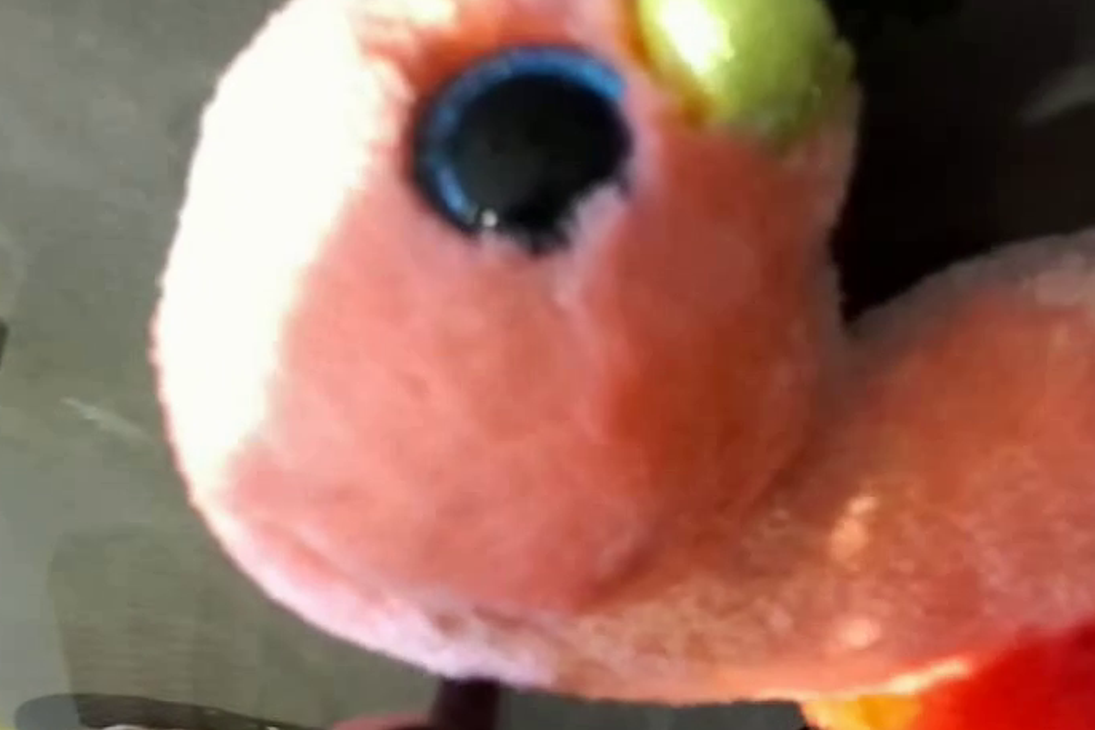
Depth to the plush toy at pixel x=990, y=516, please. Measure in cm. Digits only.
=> 12.9
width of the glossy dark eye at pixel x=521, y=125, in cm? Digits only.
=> 1.8
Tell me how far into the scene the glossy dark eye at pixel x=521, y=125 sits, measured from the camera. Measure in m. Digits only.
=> 0.098
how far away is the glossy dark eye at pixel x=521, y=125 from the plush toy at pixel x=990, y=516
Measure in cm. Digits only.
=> 6.7
